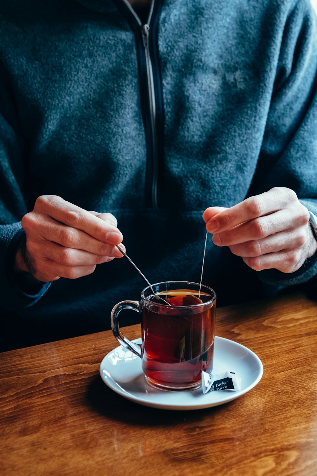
Input: The white paper sachet length? A rough figure will do. Reply in plain English.
Output: Estimated 0.03 metres.
Input: What would the white saucer measure tip to tip? A rough figure will do. Reply in plain English.
Output: I'd guess 0.14 metres.
Input: how far is it the glass mug at pixel <173, 334> to the metal teaspoon at pixel <144, 278>
A rough figure will do. Reply in plain English.
Output: Estimated: 0.06 metres.
